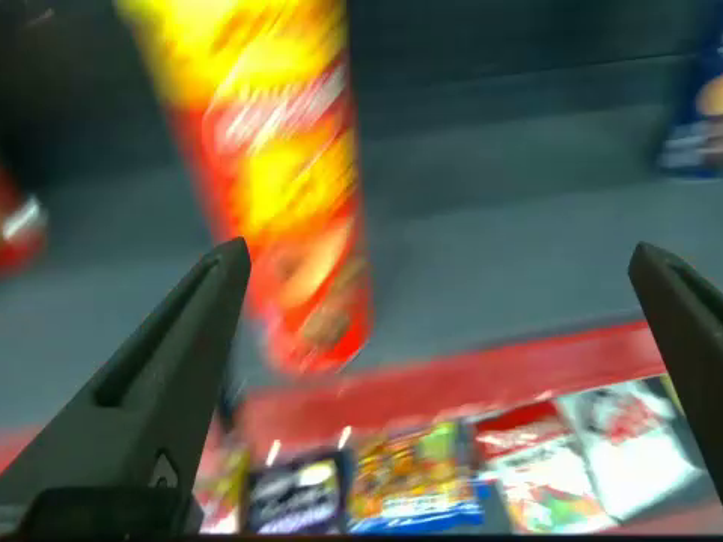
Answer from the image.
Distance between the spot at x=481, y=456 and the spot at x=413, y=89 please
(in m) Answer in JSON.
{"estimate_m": 0.459}
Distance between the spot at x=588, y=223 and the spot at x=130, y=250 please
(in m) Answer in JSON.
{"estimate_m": 0.359}
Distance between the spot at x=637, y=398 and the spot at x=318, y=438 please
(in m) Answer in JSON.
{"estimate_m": 0.552}
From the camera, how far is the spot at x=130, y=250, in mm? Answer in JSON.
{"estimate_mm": 400}
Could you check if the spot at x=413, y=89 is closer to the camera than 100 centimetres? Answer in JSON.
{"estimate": true}
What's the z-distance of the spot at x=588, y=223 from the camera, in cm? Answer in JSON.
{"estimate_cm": 37.9}
